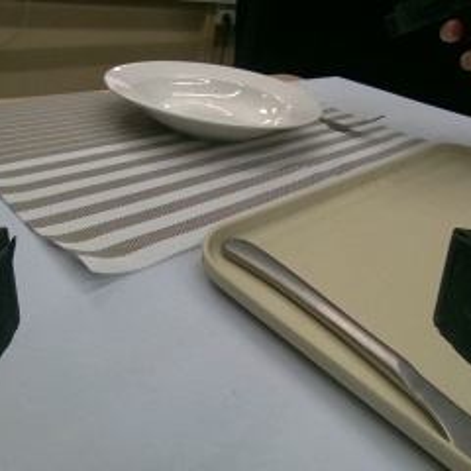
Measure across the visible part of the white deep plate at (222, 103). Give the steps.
Actual size ≈ 19.2 cm
Edges: (107, 86), (316, 118)
Size in the image = sqrt((316 - 107)^2 + (118 - 86)^2) = 211 px
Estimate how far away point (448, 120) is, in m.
0.570
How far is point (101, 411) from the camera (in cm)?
15.3
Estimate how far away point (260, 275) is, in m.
0.223
